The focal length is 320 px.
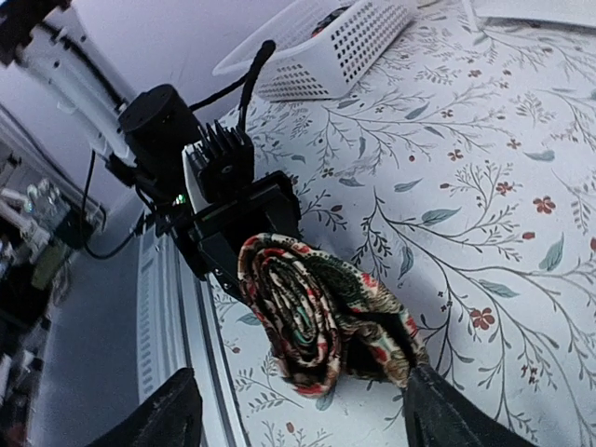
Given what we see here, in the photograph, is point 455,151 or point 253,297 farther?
point 455,151

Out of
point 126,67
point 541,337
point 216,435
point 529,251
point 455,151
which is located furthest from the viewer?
point 126,67

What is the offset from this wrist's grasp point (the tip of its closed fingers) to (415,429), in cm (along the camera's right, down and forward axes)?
(3.7, 1.6, -0.9)

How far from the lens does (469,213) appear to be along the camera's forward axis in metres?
0.21

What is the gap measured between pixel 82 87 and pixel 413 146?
319 mm

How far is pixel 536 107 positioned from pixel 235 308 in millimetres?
344

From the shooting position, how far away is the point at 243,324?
10.55 inches

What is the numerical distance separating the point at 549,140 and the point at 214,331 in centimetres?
34.7

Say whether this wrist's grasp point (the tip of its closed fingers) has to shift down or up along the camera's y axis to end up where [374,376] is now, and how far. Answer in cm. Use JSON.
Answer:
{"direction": "down", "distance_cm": 4.4}

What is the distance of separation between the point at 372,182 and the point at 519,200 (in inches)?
5.26

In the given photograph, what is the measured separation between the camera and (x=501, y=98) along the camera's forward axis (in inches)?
10.13

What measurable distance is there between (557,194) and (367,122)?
0.729ft

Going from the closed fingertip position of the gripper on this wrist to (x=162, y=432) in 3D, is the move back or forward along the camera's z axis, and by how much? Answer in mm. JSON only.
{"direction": "back", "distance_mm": 27}

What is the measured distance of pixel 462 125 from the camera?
0.875ft

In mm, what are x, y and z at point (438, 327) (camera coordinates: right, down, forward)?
(88, 67, 181)

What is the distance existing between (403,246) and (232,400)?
0.601ft

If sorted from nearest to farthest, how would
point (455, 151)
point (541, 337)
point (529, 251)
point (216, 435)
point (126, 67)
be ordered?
point (541, 337) → point (529, 251) → point (216, 435) → point (455, 151) → point (126, 67)

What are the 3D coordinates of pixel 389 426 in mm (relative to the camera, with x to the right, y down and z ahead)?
(54, 123, 159)

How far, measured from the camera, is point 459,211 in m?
0.22

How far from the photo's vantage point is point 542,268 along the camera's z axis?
160 mm

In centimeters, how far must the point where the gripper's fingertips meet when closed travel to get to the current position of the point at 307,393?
10.1

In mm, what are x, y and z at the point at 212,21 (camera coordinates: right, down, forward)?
(-179, -411, 550)

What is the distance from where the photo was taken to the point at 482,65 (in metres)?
0.30

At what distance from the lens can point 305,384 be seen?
0.587 ft

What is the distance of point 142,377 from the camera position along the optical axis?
294 mm

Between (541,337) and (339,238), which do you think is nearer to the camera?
(541,337)

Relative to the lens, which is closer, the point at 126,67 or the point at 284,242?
the point at 284,242
